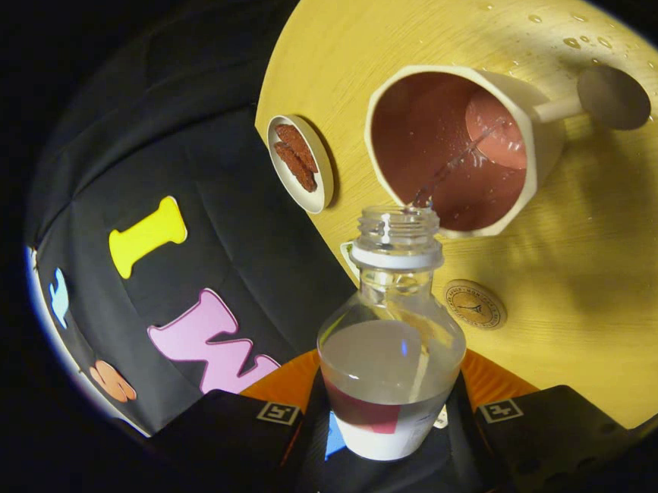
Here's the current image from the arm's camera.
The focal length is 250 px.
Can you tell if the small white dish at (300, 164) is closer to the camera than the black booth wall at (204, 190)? yes
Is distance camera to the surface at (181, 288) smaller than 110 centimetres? yes
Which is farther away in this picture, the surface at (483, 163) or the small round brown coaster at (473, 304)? the small round brown coaster at (473, 304)
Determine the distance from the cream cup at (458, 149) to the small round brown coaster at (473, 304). 9.4 inches
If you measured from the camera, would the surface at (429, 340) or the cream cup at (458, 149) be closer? the surface at (429, 340)
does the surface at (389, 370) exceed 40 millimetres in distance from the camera yes
